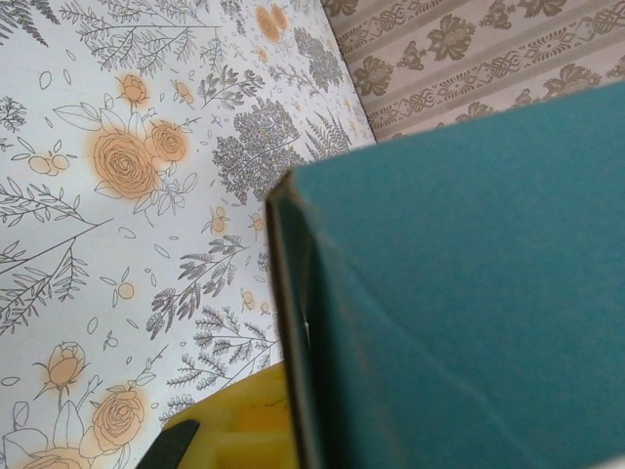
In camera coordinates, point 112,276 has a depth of 20.8 centimeters.
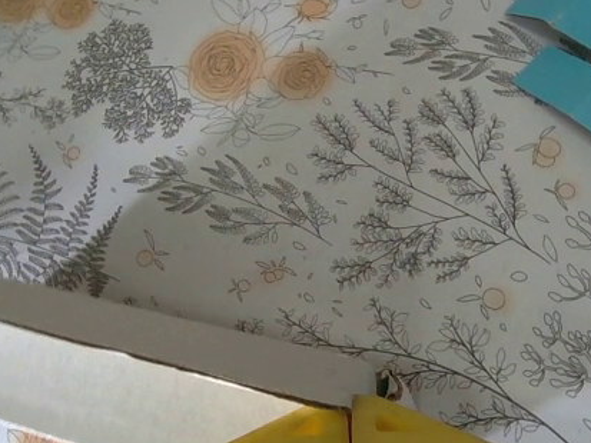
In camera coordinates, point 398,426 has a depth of 7.9 centimeters.
